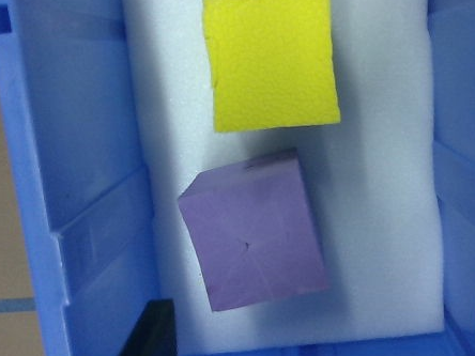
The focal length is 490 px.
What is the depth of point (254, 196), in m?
0.232
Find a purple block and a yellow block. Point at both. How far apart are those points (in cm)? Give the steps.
Purple block: pixel (254, 229), depth ≈ 23.5 cm
Yellow block: pixel (271, 60), depth ≈ 21.9 cm
Offset in the image plane ≈ 7.8 cm
Depth offset = 23.5 − 21.9 = 1.6 cm
Total distance = √(offset in the image plane² + depth offset²) = √(7.8² + 1.6²) = 8.0 cm
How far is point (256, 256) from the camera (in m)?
0.237
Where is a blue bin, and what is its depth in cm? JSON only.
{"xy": [46, 142], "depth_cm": 19.5}
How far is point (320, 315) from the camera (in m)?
0.302
